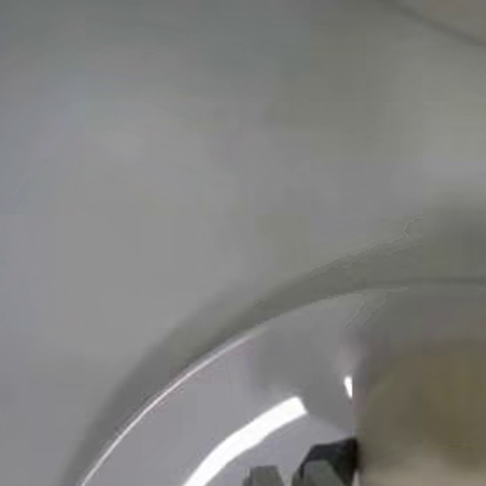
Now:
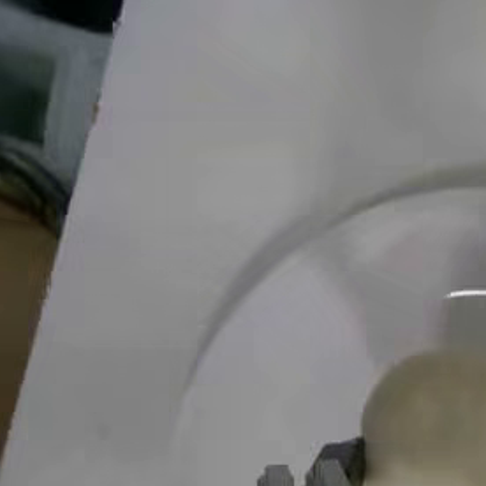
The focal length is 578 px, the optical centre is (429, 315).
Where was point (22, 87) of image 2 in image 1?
out of view
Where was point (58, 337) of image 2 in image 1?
out of view
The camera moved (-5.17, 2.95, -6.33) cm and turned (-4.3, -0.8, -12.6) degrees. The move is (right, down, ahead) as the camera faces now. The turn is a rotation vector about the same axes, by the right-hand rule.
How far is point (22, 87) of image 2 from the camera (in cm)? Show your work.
Match in image 1: out of view, so can't triangulate
Depth by eye ≈ 77.1 cm
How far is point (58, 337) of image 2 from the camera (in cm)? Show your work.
Match in image 1: out of view, so can't triangulate
Depth by eye ≈ 30.1 cm
